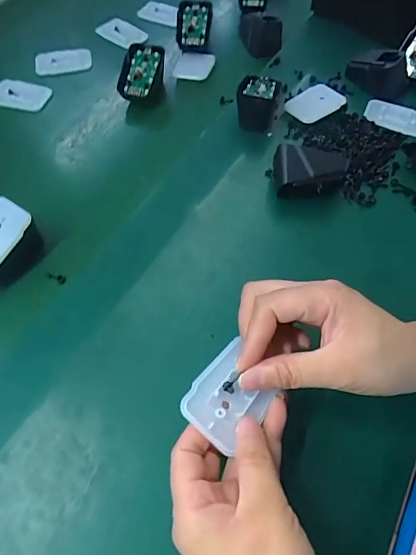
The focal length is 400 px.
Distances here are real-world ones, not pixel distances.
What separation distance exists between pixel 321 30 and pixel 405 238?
1.060 feet

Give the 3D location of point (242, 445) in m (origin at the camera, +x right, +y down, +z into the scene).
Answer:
(0.018, 0.090, 0.215)

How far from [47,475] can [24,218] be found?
198 millimetres

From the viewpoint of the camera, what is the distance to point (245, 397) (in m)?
0.243

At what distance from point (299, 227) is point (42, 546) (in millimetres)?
320

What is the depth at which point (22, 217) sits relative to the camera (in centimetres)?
33.5

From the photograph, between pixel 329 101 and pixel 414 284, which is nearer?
pixel 414 284

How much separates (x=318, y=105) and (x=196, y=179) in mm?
168

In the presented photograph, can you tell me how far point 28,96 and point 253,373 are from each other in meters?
0.422

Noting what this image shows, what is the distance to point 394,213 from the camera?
0.396 m

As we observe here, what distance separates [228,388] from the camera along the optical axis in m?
0.241

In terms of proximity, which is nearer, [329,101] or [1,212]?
[1,212]

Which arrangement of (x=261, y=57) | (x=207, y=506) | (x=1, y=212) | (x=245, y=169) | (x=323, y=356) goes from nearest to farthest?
1. (x=207, y=506)
2. (x=323, y=356)
3. (x=1, y=212)
4. (x=245, y=169)
5. (x=261, y=57)

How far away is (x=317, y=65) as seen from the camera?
500 millimetres

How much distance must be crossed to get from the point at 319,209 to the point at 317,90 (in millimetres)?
167

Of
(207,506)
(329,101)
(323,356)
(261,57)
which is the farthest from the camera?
(261,57)

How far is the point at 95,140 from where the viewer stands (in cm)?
44.0

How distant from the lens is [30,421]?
287 mm

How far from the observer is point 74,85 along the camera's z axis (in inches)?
19.58

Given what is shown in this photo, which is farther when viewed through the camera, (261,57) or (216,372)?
(261,57)

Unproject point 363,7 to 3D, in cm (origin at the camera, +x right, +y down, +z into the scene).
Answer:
(25.1, -43.5, 64.6)

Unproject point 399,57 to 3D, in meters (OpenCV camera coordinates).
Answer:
(0.214, -0.247, 0.449)

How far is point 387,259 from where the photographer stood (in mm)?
372
